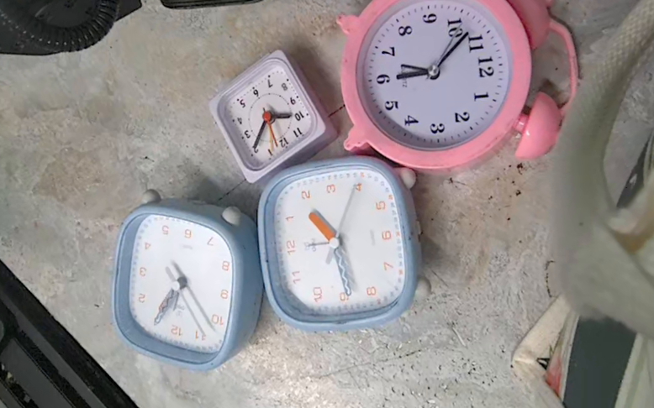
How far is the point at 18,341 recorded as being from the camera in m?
0.422

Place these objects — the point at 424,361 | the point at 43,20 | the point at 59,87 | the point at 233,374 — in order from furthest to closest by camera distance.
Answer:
the point at 59,87, the point at 233,374, the point at 424,361, the point at 43,20

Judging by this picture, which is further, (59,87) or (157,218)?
(59,87)

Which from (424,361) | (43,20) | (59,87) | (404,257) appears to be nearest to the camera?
(43,20)

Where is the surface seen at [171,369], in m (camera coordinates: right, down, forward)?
(-0.108, 0.105, 0.397)

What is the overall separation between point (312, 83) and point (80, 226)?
20.1 cm

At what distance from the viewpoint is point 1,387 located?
422mm

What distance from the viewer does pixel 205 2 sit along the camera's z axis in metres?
0.363

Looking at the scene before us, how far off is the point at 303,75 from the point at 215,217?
107 millimetres

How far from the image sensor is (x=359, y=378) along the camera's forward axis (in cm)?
36.4

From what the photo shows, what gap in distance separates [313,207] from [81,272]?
191mm

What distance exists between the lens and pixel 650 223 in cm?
10.1

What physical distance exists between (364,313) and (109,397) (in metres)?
0.204

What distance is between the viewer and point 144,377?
401 mm

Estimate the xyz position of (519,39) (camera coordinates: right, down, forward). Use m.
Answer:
(0.104, -0.084, 0.306)

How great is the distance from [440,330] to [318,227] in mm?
92

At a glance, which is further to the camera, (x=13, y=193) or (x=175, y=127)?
(x=13, y=193)

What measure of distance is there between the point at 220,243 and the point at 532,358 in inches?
7.51

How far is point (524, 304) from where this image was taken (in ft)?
1.113

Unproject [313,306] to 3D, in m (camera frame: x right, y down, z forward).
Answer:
(-0.009, 0.056, 0.348)

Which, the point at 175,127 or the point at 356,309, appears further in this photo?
the point at 175,127

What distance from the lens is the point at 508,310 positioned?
0.341m

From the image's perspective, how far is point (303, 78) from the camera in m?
0.361
